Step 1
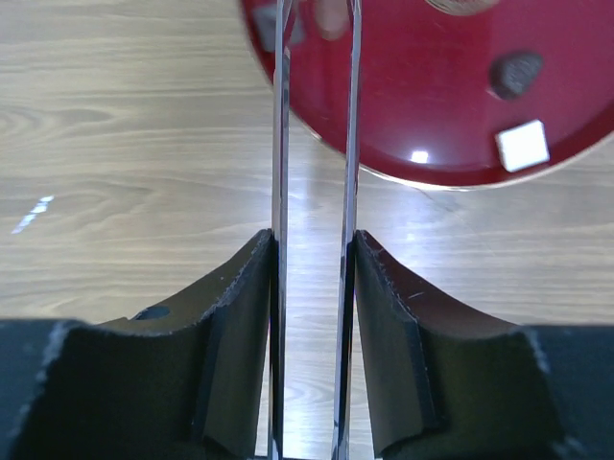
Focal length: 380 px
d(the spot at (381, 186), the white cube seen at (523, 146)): 99 mm
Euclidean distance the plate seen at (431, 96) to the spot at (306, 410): 282 mm
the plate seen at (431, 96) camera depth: 264 mm
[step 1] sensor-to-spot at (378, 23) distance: 255 mm
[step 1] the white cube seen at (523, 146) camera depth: 252 mm
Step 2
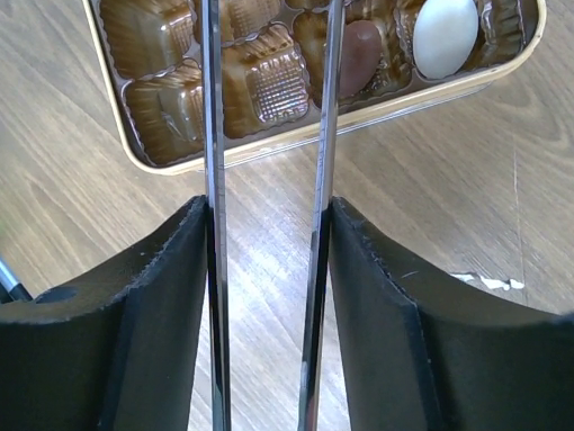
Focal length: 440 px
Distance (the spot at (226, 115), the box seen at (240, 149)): 37 mm
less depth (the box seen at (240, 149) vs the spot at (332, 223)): The spot at (332, 223)
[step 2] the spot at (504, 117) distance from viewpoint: 220 mm
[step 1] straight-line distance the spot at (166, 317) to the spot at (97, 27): 297 mm
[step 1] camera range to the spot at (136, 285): 319 mm
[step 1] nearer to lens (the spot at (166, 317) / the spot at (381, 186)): The spot at (166, 317)
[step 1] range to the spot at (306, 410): 336 mm
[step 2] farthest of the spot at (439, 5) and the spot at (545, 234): The spot at (545, 234)
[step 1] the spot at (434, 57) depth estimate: 258 mm
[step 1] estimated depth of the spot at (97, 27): 273 mm
